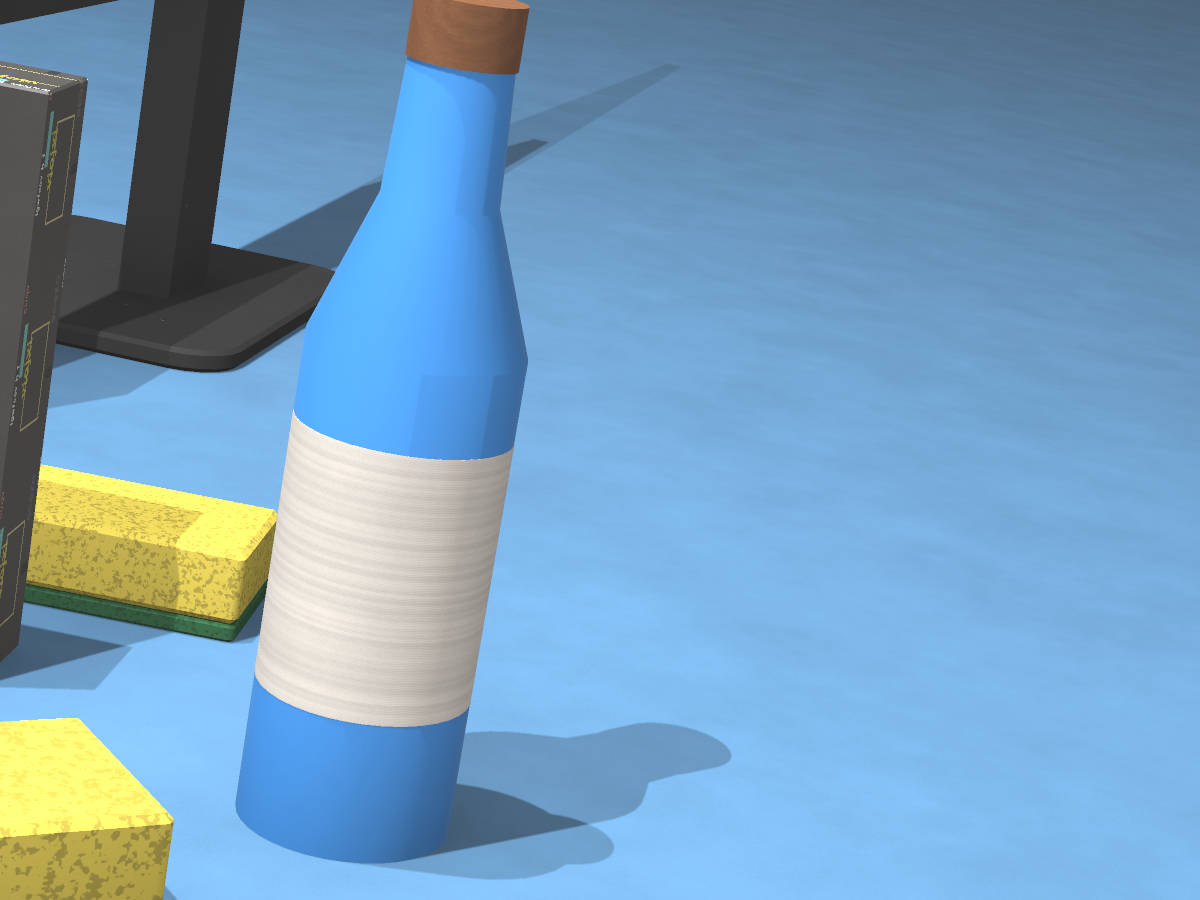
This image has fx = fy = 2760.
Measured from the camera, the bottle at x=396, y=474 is 717 millimeters away.
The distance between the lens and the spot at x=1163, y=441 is 1399 millimeters.
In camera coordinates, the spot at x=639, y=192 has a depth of 1841 millimeters.
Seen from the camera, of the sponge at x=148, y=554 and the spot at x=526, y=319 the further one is the spot at x=526, y=319.
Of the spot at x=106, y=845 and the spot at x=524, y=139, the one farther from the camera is the spot at x=524, y=139.
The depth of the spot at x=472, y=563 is 736 millimeters.
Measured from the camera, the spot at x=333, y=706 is 734 millimeters away.
